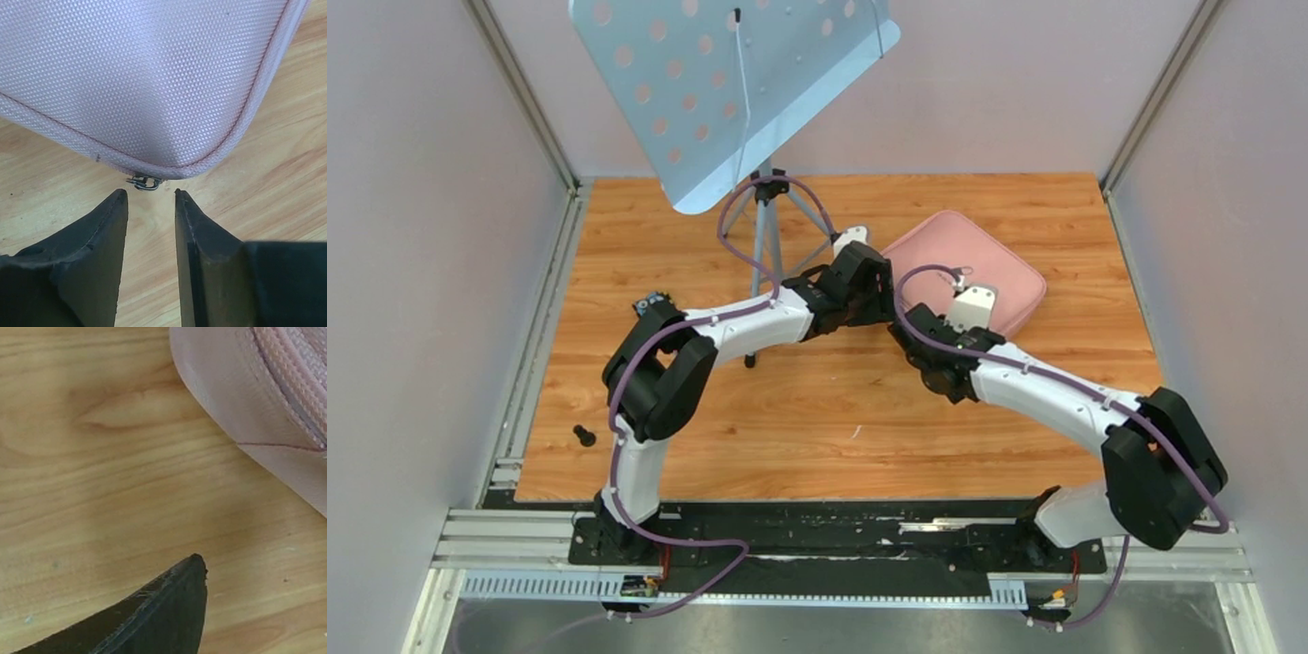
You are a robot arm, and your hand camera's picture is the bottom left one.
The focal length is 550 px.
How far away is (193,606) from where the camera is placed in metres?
0.137

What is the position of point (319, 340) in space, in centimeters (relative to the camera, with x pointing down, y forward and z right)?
(-3.3, 11.5, 3.3)

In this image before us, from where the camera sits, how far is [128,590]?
203 millimetres

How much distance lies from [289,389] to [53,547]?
109 mm

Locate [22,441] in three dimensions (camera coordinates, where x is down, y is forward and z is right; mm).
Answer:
(-16, 194, -43)

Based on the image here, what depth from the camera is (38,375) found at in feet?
0.631

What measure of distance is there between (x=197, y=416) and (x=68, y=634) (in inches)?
4.54

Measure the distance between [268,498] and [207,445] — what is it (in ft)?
0.100

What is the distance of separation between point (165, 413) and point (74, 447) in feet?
0.105

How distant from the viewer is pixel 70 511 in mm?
198

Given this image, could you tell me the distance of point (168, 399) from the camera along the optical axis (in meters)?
0.198

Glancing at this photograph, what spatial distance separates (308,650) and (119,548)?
8.6 centimetres

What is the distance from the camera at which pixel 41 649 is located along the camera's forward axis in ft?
0.307

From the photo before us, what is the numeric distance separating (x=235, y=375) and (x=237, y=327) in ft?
0.053

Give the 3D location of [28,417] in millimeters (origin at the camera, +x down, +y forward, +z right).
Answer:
(-23, 193, -41)

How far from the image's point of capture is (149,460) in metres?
0.199

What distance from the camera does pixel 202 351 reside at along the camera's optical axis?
0.512 ft

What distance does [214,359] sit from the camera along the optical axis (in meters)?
0.149
